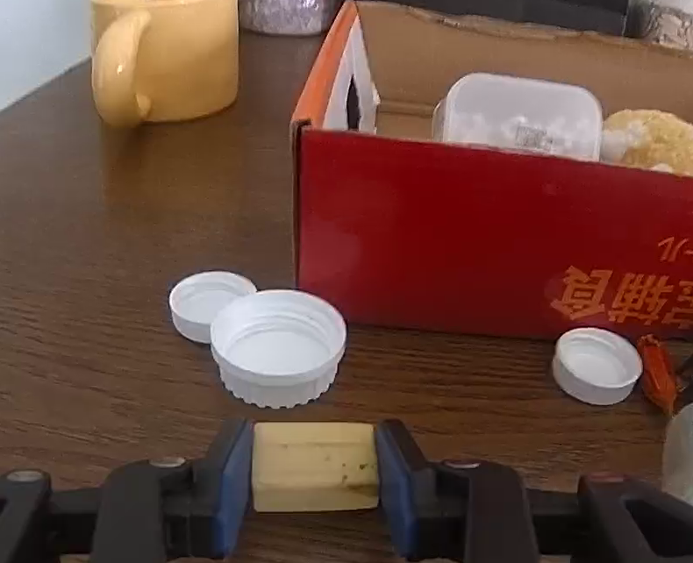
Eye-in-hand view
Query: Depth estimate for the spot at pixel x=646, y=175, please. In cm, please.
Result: Close to 17.9 centimeters.
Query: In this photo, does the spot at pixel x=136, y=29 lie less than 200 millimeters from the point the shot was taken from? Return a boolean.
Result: false
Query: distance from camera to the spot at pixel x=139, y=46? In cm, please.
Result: About 32.3 centimeters from the camera.
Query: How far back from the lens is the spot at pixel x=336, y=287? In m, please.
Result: The spot at pixel x=336, y=287 sits about 0.213 meters away.
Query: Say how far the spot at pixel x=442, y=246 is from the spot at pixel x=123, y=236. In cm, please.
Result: It comes to 14.2 centimeters.
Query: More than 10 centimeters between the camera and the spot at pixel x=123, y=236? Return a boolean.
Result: true
